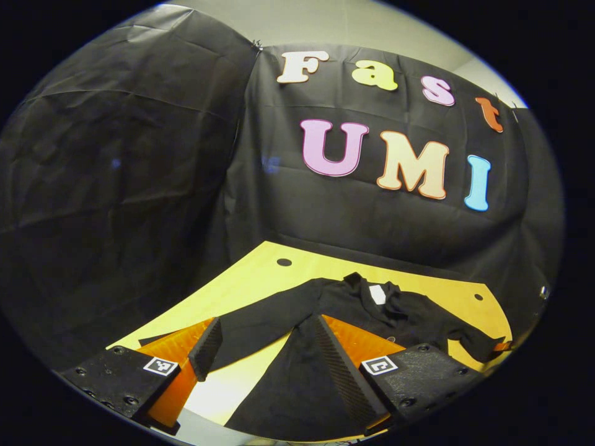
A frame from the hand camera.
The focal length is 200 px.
Question: Need the camera-distance difference: the surface at (209, 178) minus the surface at (148, 258). A rough figure will do. Don't use digits.
Answer: Twenty-seven centimetres

Question: In this picture, how far from the camera is the surface at (383, 151)? A rough figure will do. Don't use digits.
Answer: Seventy-one centimetres

Question: Is the surface at (240, 192) nearer the camera than the surface at (233, 303) is? (yes/no)
Answer: No

